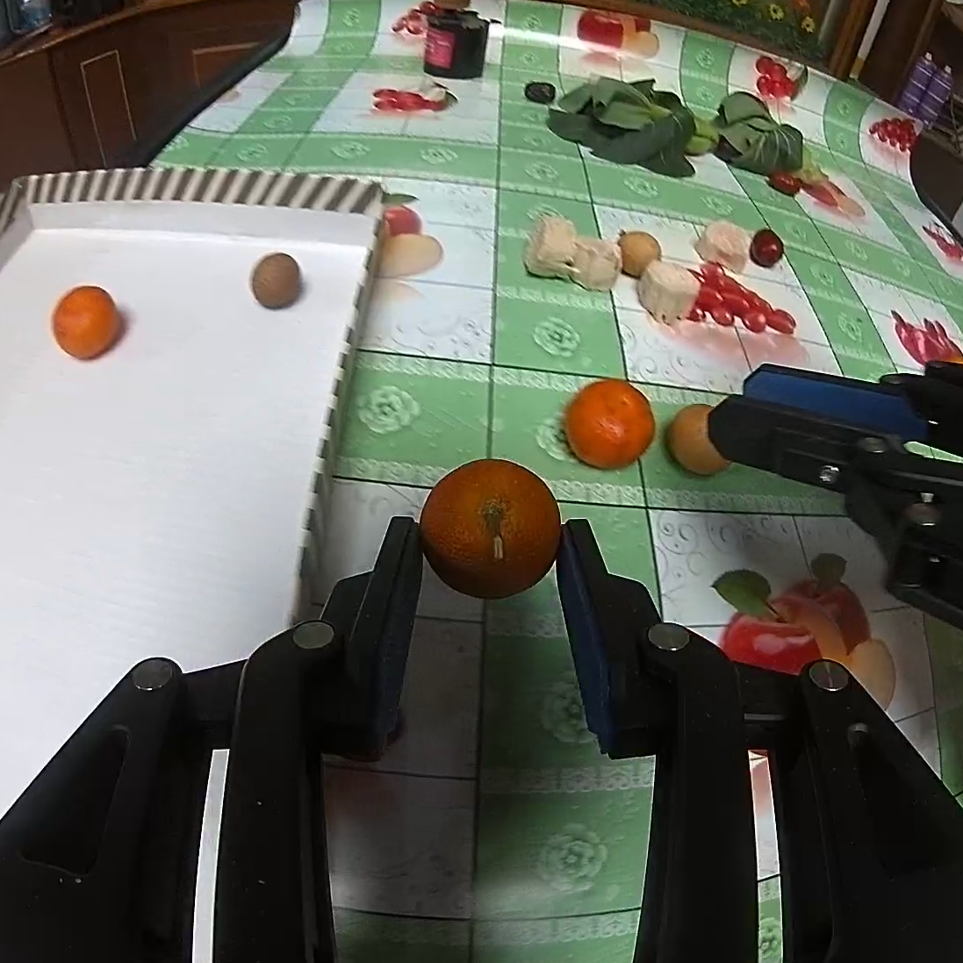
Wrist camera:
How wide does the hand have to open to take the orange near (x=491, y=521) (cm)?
Roughly 3.0 cm.
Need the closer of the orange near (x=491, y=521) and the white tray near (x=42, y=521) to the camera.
The orange sits closer.
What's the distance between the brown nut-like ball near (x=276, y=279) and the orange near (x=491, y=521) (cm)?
Estimated: 15.6 cm.
